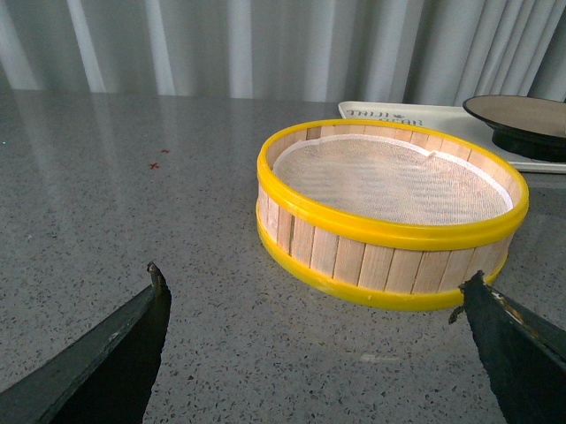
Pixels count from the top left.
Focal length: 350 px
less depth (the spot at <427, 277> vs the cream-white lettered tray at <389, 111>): The spot at <427, 277>
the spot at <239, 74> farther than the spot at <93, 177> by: 11.7 in
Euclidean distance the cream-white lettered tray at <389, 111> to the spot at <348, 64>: 4.8 in
